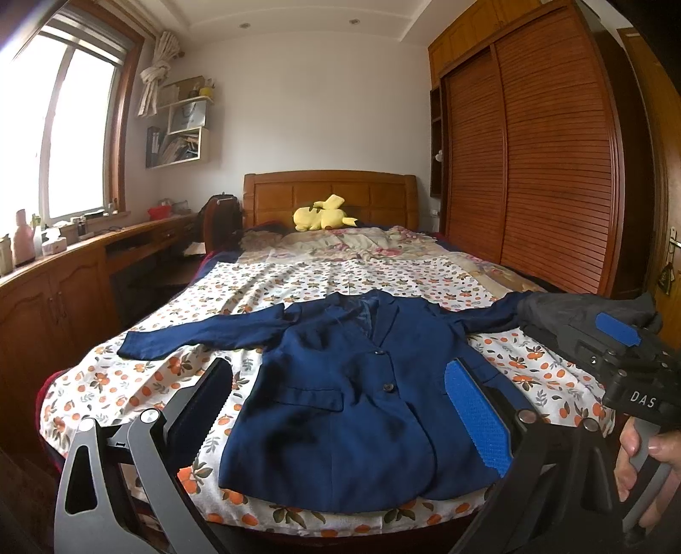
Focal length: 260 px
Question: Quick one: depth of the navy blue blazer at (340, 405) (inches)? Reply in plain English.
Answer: Roughly 15.9 inches.

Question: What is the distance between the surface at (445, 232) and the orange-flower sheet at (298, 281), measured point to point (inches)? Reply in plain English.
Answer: roughly 53.9 inches

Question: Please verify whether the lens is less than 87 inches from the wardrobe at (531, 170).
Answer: yes

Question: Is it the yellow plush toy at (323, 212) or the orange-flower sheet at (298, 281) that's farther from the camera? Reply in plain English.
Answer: The farther one is the yellow plush toy.

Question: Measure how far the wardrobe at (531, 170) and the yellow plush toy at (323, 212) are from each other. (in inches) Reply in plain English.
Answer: The distance is about 57.8 inches.

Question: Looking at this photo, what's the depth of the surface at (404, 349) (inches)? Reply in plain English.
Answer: 22.0 inches.

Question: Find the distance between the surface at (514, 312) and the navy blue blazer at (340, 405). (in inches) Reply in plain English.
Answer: 24.1 inches or so.

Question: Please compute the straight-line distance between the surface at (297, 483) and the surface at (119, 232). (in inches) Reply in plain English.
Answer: Approximately 60.1 inches.

